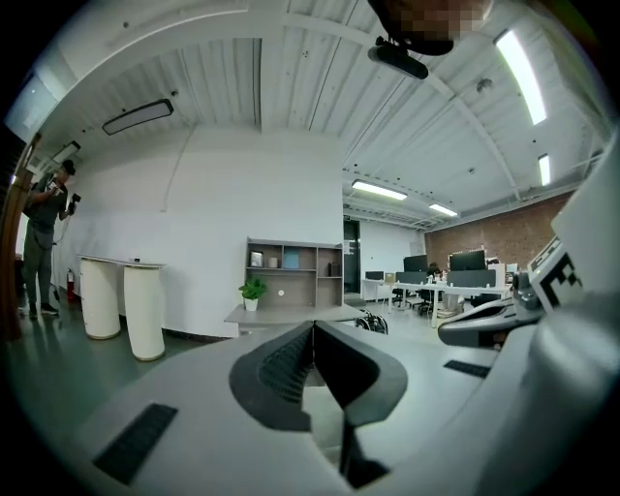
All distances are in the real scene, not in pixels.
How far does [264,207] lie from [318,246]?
653 mm

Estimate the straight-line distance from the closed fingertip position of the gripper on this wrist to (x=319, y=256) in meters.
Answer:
1.336

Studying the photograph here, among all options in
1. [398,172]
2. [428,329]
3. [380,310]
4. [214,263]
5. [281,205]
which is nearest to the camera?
[214,263]

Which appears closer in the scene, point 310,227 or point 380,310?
point 310,227

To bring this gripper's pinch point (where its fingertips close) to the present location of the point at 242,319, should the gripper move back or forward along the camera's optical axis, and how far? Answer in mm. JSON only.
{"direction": "forward", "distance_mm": 752}

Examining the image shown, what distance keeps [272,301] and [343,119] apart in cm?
227.3

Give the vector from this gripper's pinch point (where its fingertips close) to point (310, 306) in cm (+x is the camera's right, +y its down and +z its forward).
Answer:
(-0.3, 47.6, 117.3)

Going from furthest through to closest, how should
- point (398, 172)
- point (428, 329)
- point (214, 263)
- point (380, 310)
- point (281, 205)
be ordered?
point (380, 310), point (398, 172), point (428, 329), point (281, 205), point (214, 263)

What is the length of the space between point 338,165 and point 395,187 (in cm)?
189.7

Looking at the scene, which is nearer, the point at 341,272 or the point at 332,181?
the point at 341,272

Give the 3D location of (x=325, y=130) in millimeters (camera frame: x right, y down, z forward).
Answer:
(217, -1612, 1656)

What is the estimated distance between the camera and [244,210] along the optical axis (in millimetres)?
1339

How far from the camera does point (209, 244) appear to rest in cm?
122.3

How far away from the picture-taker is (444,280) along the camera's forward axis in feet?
6.404

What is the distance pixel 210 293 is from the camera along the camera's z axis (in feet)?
3.829

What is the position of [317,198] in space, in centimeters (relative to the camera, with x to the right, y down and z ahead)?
(7.9, -55.1, 153.0)

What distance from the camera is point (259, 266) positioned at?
4.024 feet

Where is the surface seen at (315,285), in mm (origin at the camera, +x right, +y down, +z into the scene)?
(49, 333, 1306)

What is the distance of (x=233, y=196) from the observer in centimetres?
133.2

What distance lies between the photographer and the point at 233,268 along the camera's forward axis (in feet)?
4.099

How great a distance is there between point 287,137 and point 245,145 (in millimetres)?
529

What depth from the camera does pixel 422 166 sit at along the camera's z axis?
6.700 ft

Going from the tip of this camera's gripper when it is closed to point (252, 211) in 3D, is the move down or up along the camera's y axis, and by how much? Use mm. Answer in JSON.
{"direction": "up", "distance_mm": 420}

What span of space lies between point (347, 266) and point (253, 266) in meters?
3.555

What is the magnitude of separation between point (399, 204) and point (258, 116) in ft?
12.497

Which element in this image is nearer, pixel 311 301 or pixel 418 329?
pixel 311 301

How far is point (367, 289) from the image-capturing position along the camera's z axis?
424.7cm
